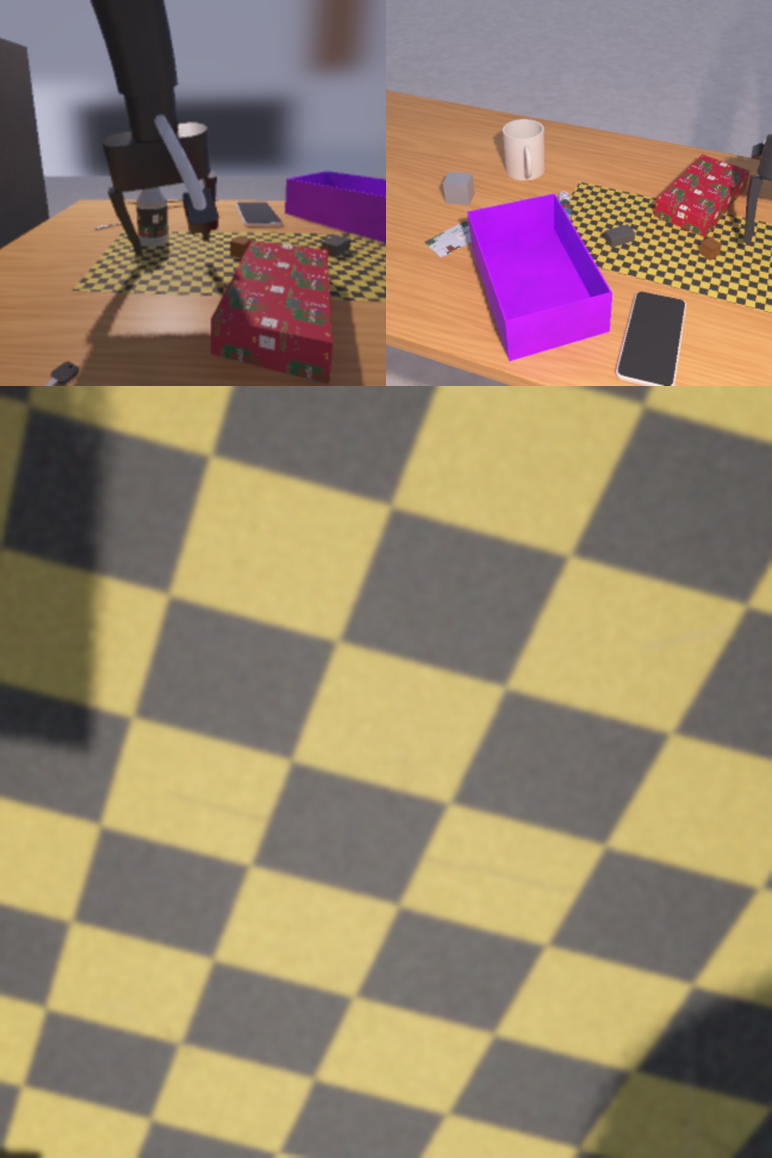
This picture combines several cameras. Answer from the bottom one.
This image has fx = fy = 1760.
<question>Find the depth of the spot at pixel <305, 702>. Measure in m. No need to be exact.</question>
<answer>Looks like 0.15m.</answer>
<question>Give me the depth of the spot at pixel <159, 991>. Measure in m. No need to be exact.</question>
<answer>Approximately 0.18m.</answer>
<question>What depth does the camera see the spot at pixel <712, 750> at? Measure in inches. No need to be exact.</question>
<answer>Close to 6in.</answer>
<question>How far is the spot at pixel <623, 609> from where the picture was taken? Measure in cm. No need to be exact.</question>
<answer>14cm from the camera.</answer>
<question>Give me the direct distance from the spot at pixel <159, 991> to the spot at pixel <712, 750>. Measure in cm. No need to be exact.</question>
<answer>roughly 6cm</answer>
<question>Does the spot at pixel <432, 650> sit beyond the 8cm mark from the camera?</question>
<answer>Yep</answer>
